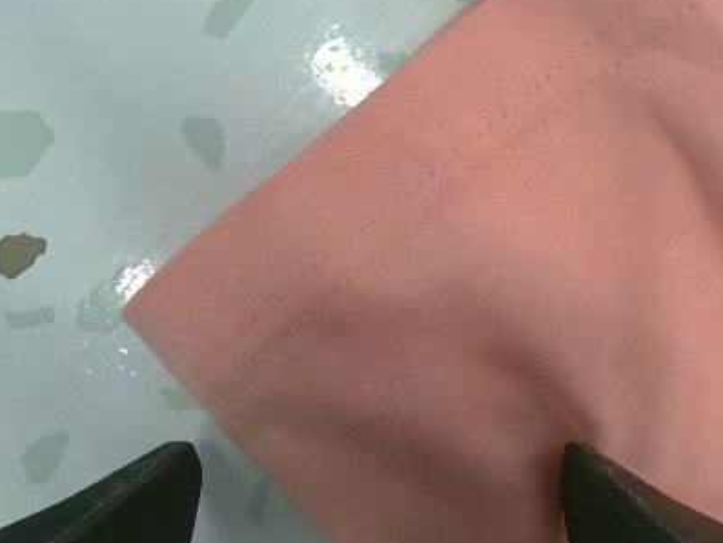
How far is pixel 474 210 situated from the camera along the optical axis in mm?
146

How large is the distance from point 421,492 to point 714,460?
0.064 metres

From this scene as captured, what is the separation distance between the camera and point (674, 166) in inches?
5.63

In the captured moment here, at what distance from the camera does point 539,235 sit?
145 millimetres

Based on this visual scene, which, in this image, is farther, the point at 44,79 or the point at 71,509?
the point at 44,79

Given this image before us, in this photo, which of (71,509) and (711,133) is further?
(711,133)

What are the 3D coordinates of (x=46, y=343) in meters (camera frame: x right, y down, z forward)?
(-0.068, 0.016, 0.159)

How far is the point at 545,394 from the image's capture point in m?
0.147

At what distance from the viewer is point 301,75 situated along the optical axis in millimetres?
152

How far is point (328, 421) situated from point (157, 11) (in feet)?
0.302

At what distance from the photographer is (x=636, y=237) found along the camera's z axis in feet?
0.476

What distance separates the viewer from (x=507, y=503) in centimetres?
14.9

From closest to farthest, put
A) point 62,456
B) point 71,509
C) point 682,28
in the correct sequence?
point 71,509 < point 682,28 < point 62,456

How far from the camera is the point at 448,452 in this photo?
0.149 meters

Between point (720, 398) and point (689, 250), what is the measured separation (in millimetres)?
33

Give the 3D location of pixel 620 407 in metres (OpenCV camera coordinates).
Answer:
(0.055, 0.029, 0.146)

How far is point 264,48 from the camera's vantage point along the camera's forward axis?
5.99 inches

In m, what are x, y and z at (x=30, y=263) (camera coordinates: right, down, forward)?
(-0.071, -0.001, 0.158)

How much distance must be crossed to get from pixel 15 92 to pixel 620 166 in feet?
0.415

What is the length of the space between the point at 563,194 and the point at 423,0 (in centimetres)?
4.8

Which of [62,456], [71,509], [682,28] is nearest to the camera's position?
[71,509]

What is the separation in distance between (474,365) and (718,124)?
6.9cm
